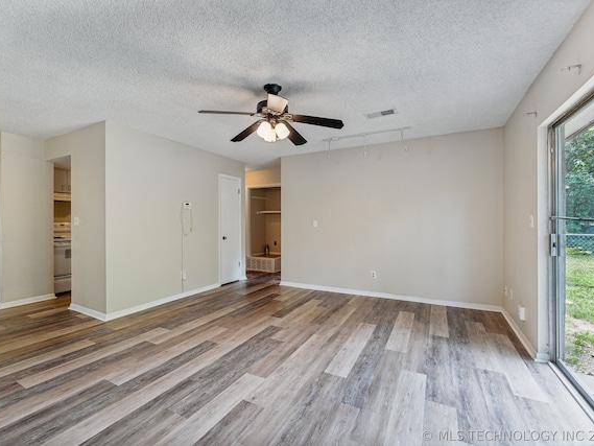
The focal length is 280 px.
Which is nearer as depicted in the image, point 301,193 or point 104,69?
point 104,69

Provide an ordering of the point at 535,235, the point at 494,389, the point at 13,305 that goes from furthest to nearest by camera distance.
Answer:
the point at 13,305, the point at 535,235, the point at 494,389

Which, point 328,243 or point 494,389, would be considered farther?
point 328,243

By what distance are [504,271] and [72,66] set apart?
17.1 ft

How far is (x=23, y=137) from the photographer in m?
4.17

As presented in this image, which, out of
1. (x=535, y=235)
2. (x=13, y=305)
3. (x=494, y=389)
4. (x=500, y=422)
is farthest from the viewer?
(x=13, y=305)

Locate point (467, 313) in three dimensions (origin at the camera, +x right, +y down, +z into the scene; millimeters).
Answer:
(2252, 1206, 3843)

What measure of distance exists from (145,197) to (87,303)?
63.2 inches

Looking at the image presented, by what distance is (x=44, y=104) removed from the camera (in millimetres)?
3006

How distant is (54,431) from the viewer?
5.39 ft

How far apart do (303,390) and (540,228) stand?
2.45 meters

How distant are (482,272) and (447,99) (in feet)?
7.98

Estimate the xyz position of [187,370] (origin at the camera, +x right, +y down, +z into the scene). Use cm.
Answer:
(-93, 124, 237)

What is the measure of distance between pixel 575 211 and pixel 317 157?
359cm

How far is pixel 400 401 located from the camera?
1.99m

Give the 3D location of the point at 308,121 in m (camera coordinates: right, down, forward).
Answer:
(0.10, -0.95, 2.66)

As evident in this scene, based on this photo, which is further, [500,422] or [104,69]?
[104,69]

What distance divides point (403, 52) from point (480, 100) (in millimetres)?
1430

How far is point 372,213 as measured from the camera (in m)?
4.71

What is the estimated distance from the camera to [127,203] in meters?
3.76

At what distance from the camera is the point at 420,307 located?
162 inches

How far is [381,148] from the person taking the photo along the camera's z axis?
465 centimetres

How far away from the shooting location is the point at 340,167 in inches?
195
